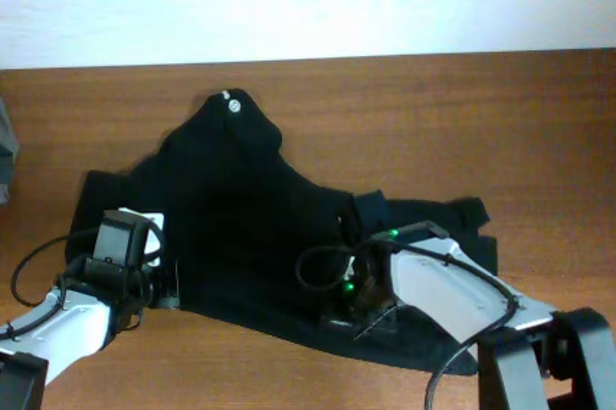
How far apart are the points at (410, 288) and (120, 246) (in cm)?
31.2
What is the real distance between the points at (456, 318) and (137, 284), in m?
0.384
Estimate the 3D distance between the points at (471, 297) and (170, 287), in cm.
40.4
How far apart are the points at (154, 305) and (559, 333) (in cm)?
49.6
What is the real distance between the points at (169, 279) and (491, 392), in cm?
45.3
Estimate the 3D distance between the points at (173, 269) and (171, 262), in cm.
0.9
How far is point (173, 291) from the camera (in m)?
0.845
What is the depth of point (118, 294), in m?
0.698
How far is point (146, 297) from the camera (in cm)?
81.5
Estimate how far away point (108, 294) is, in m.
0.690
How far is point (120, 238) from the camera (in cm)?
72.6
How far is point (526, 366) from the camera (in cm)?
46.6
